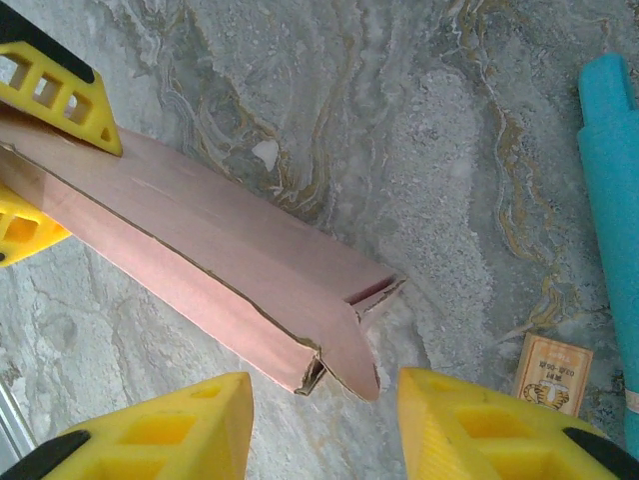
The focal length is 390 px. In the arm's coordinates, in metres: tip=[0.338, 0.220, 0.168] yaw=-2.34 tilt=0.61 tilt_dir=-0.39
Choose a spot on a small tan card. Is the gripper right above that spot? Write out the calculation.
Small tan card: at (552, 373)
Where the gripper would land: (386, 325)
Gap right in the image ~ 0.086 m
Gap up in the image ~ -0.023 m
Image right, in the arm's axes = (cos(yaw), sin(yaw)) = (cos(-2.34), sin(-2.34)) = (-0.696, -0.718)
Image up, in the arm's axes = (-sin(yaw), cos(yaw)) = (0.718, -0.696)
Move = gap right * image right + gap up * image up = 0.086 * (-0.696, -0.718) + (-0.023) * (0.718, -0.696) = (-0.076, -0.046) m
Target = tip + move = (0.338, 0.220) + (-0.076, -0.046) = (0.262, 0.174) m
Length of the move = sqrt((-0.076)**2 + (-0.046)**2) = 0.089 m
Lined up (within 0.02 m)? 0.089 >= 0.02, so no
